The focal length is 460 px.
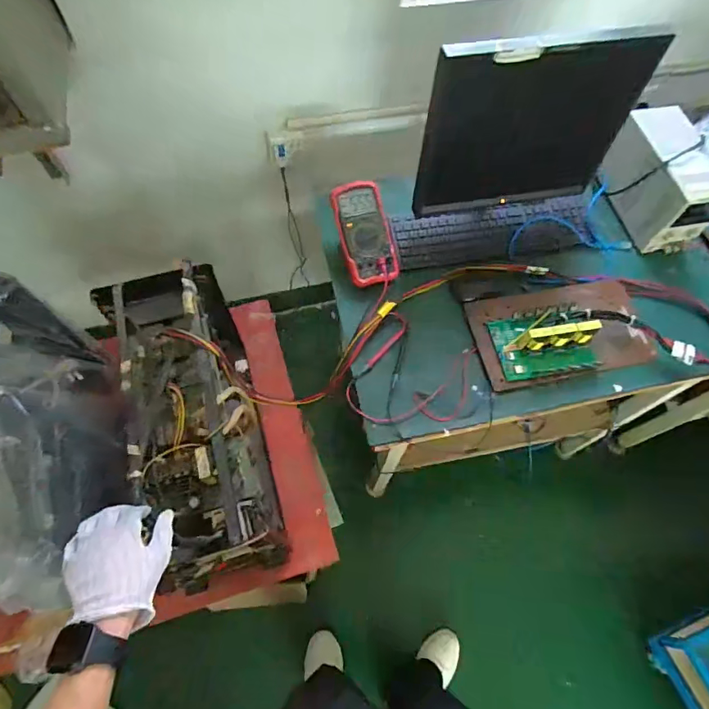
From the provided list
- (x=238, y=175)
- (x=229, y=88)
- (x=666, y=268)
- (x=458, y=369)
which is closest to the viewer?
(x=458, y=369)

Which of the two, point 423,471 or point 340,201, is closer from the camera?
point 340,201

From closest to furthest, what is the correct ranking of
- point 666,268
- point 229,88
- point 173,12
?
point 666,268, point 173,12, point 229,88

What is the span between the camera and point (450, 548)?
1.48 meters

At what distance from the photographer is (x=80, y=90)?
129.4 centimetres

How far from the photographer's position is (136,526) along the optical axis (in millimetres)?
521

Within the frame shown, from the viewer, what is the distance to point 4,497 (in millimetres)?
642

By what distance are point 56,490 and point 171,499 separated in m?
0.15

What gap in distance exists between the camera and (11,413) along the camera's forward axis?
0.59m

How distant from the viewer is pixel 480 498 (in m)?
1.48

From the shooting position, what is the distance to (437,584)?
147.1 centimetres

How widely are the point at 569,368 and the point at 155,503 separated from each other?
0.70m

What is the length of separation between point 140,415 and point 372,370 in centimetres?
39.0

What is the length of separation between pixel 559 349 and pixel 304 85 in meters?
1.20

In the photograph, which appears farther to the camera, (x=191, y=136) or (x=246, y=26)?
(x=191, y=136)

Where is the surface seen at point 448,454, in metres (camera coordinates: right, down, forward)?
(0.264, 0.282, 1.295)

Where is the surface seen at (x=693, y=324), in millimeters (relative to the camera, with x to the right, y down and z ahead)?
(649, -57, 883)

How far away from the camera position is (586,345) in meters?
0.86

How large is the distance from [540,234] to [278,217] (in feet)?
3.40

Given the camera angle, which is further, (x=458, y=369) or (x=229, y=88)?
(x=229, y=88)

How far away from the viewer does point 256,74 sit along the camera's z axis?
57.33 inches

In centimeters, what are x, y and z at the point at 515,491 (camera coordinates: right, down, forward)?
(51.9, 44.2, 148.4)

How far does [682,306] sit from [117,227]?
1605 mm
